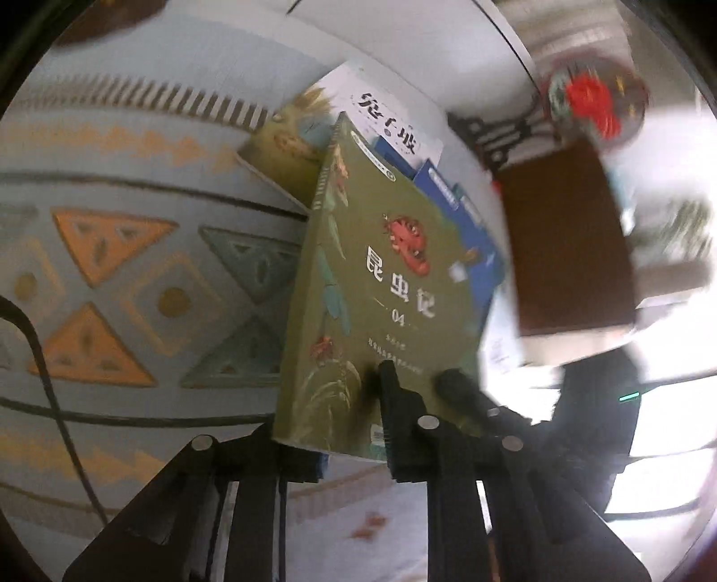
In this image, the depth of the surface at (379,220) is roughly 16.0 centimeters.
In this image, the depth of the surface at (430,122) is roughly 32.5 centimeters.
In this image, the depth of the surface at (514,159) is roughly 46.9 centimeters.
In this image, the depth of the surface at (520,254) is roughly 46.7 centimeters.
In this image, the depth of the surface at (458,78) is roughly 29.6 centimeters.
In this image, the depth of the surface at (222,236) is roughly 14.3 centimeters.
